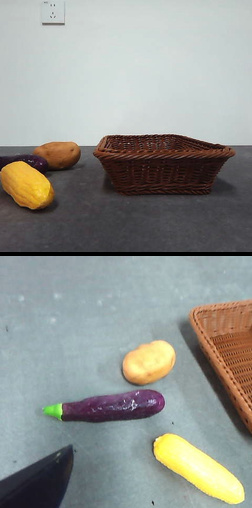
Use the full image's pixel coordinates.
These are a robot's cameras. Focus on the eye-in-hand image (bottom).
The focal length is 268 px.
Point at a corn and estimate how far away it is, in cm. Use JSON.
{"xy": [199, 468], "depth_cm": 34.2}
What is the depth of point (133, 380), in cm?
42.4
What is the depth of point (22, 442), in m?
0.358
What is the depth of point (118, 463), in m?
0.365
